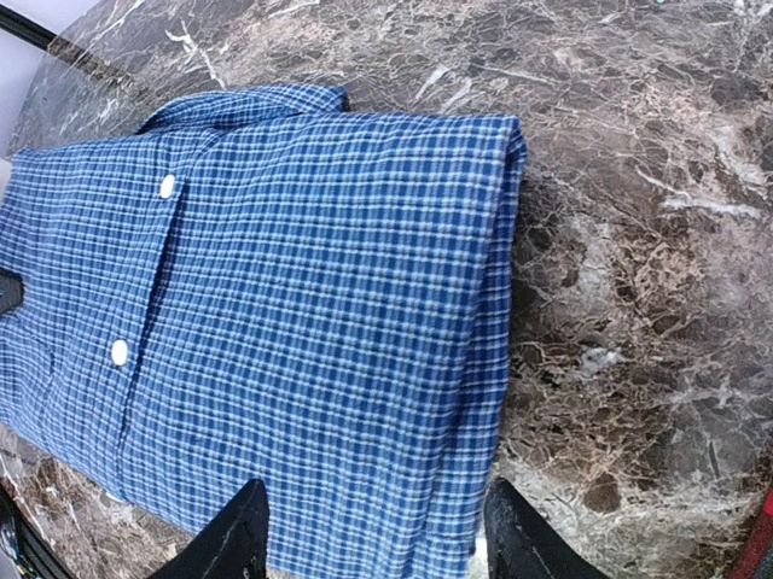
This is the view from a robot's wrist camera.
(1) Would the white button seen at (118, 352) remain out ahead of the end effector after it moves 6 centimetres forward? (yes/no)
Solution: Yes
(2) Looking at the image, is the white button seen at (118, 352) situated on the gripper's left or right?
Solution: Left
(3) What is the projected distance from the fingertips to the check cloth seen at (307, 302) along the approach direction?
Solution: 8.1 centimetres
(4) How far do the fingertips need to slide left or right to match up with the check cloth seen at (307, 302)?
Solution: Left by 2.7 centimetres
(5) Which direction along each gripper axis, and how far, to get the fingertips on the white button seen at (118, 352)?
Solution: Left by 13.4 centimetres; down by 2.1 centimetres; forward by 9.0 centimetres
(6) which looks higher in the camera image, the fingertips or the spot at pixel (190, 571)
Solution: The fingertips
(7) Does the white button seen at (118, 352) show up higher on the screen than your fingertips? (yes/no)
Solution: Yes
